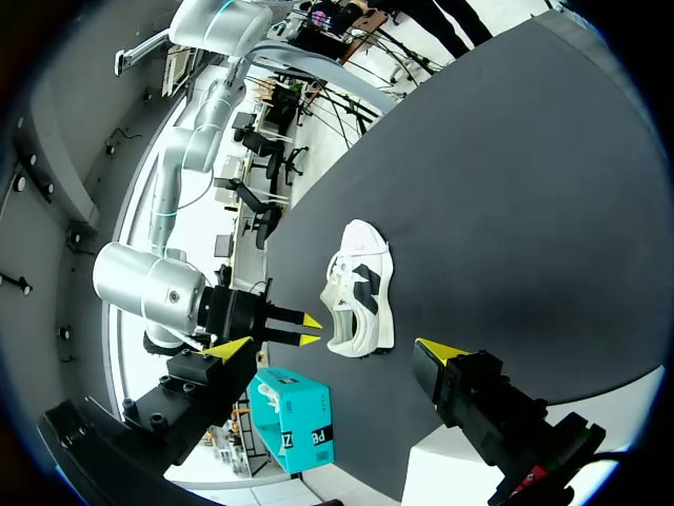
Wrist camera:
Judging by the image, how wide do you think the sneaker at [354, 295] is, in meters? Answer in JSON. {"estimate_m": 0.124}
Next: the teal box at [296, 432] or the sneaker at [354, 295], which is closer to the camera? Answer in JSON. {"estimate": "sneaker"}
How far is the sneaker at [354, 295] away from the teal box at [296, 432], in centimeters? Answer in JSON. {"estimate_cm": 43.3}
